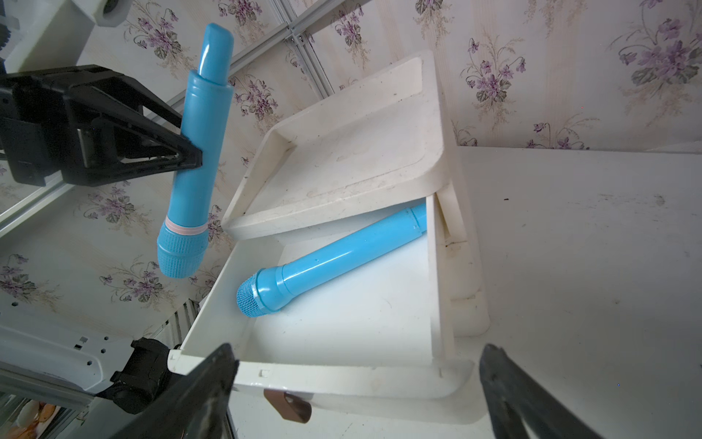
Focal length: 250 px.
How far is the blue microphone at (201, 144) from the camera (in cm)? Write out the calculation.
True size ~ 22.0 cm
Endpoints: (175, 277), (224, 28)
Size in pixels = sqrt((224 - 175)**2 + (277 - 28)**2) = 254 px
Distance = focal length * true size / size in pixels = 250 * 22.0 / 254 = 21.7 cm
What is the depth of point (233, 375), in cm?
9.7
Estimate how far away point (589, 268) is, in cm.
31.7
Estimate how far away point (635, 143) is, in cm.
41.8
